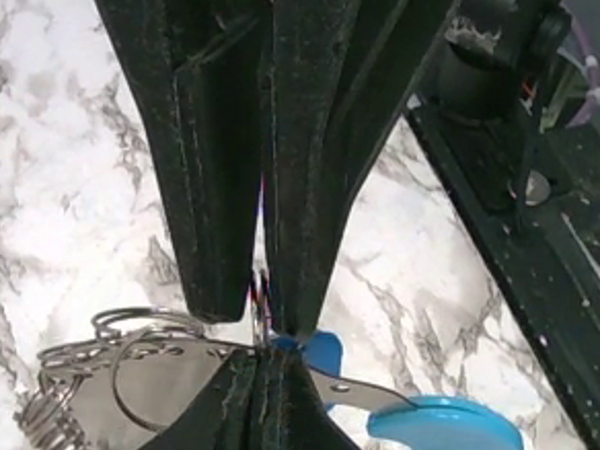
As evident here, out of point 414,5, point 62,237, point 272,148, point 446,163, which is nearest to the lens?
point 272,148

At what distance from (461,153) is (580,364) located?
6.90 inches

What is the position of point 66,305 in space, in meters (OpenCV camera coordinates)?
(-0.150, 0.052, 0.516)

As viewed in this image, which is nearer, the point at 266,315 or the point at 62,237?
the point at 266,315

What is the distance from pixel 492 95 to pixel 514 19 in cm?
8.8

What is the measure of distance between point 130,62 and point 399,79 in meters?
0.05

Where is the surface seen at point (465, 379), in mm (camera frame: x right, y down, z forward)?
(104, 97, 501)

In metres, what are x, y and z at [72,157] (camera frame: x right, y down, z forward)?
(-0.163, -0.048, 0.582)

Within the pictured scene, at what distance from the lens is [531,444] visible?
47.9cm

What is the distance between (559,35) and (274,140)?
43.8cm

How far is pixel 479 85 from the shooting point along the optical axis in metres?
0.57

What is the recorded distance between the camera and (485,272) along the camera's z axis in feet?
1.79

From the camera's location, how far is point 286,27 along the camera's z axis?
0.384 ft

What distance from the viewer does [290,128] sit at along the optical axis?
12.4 cm

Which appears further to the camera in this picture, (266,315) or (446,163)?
(446,163)

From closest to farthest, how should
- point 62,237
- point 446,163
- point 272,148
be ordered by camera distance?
point 272,148 < point 62,237 < point 446,163

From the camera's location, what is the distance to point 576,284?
0.54m

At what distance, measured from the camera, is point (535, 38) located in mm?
512

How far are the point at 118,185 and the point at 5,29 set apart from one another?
7.26 inches

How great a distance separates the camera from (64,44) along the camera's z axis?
644 mm

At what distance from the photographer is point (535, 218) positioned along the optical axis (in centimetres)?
57.1

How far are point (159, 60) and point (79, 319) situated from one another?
414 millimetres
